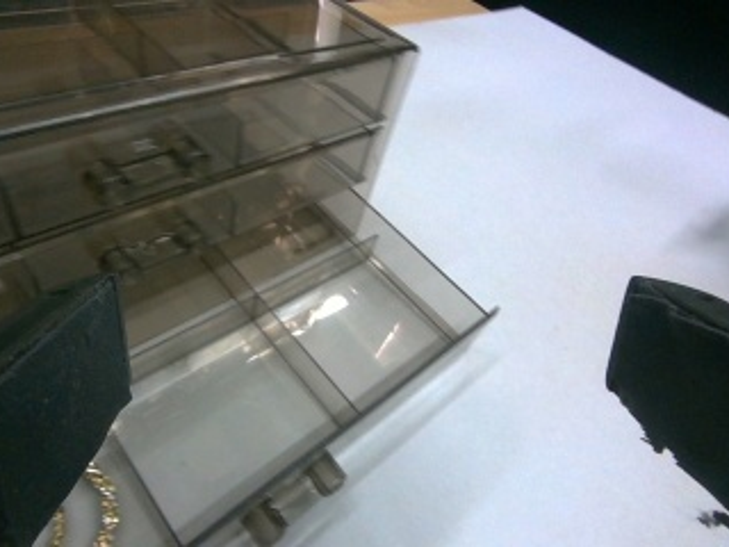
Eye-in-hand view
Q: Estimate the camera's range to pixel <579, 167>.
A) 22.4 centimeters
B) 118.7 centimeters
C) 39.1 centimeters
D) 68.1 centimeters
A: C) 39.1 centimeters
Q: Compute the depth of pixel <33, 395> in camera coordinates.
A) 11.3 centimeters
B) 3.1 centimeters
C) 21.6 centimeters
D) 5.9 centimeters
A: D) 5.9 centimeters
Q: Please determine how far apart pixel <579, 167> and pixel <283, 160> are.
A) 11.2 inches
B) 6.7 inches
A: A) 11.2 inches
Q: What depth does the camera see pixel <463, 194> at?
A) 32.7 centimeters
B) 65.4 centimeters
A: A) 32.7 centimeters
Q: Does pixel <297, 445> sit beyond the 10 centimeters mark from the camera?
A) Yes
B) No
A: A) Yes
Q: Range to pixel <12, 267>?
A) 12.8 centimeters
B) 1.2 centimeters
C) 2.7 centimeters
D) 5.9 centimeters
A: A) 12.8 centimeters
